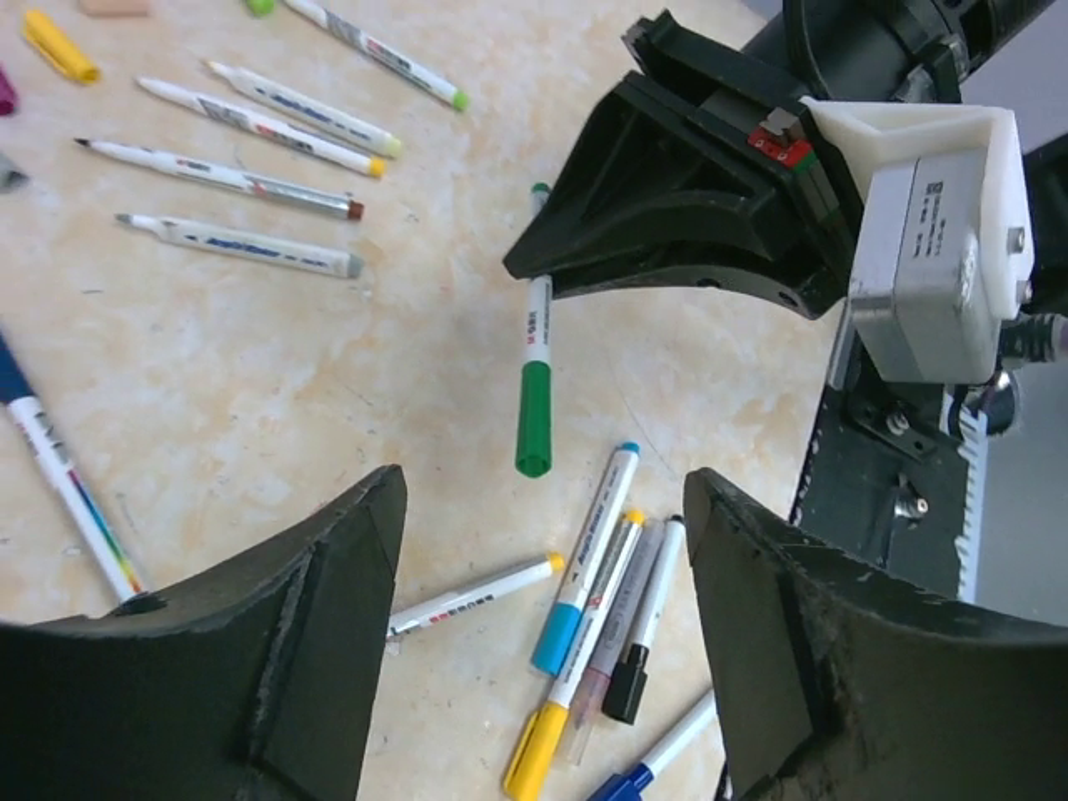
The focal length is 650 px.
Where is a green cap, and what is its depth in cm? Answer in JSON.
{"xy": [536, 396], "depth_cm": 22.7}
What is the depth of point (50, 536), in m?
0.25
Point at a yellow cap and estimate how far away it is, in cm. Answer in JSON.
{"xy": [528, 768], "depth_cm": 26.7}
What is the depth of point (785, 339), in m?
0.43
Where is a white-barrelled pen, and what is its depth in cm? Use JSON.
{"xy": [217, 109], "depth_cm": 33.8}
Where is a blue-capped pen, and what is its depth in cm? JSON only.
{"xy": [691, 726], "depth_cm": 29.8}
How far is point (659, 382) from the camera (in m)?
0.38
